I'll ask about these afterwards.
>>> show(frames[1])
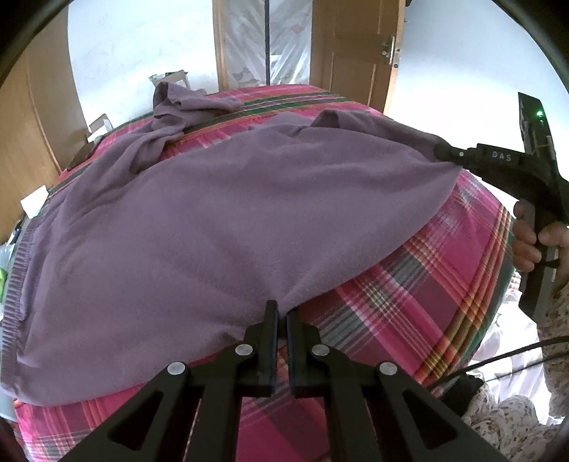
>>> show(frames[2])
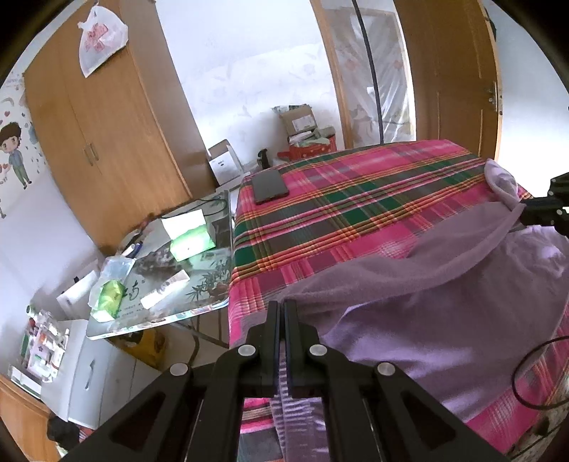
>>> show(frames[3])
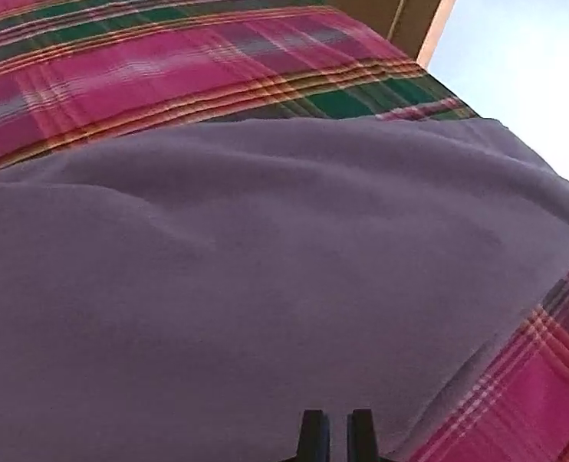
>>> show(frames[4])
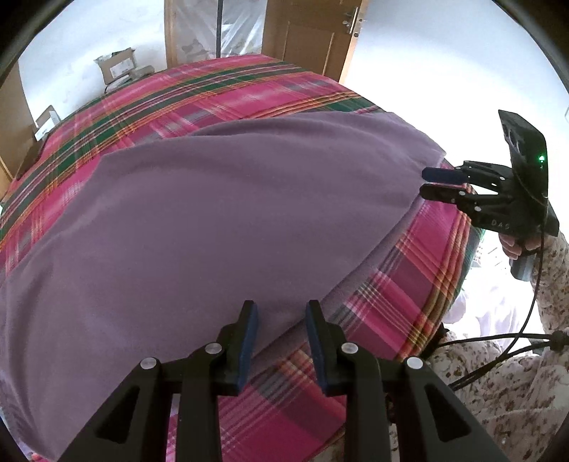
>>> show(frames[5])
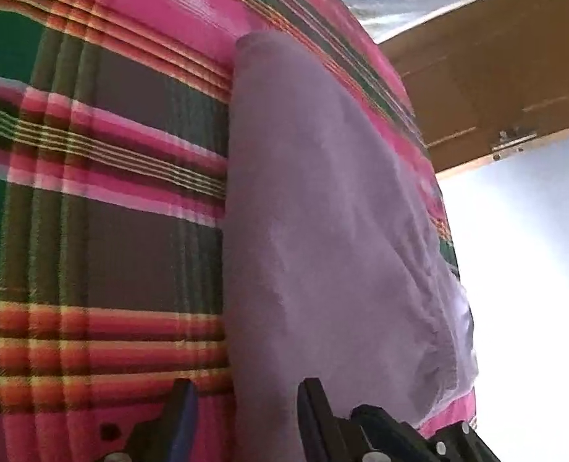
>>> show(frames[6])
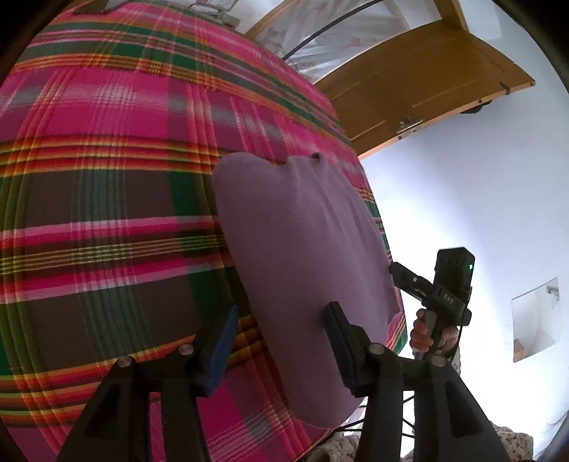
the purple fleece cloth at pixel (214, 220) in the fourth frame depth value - 14.9 centimetres.
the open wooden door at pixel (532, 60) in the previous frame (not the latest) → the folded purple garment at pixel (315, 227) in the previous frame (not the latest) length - 159.7 centimetres.
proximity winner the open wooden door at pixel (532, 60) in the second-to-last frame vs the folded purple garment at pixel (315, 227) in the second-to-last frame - The folded purple garment.
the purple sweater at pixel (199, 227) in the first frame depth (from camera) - 16.1 centimetres.
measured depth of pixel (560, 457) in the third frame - 15.3 centimetres.
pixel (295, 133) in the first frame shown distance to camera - 21.4 centimetres.
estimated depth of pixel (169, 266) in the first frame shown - 14.3 centimetres.
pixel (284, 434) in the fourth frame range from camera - 9.8 centimetres.
